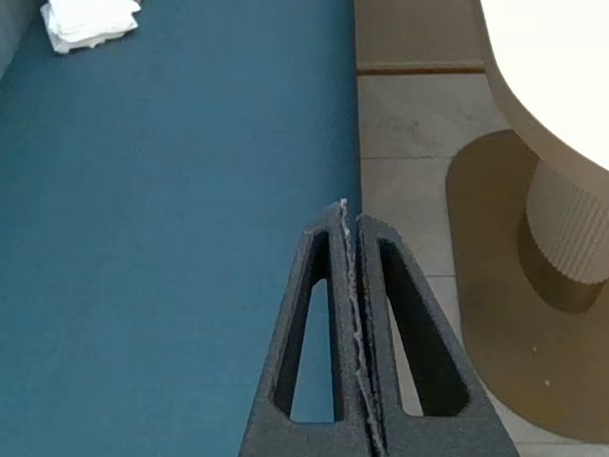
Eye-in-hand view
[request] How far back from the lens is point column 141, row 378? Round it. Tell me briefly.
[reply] About 55 centimetres from the camera.
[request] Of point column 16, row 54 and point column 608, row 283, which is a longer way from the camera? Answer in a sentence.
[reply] I'd go with point column 608, row 283.
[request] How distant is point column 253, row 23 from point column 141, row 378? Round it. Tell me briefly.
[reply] 56 centimetres or so.
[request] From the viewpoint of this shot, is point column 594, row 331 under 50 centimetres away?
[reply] no
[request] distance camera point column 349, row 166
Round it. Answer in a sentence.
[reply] It's 72 centimetres away.
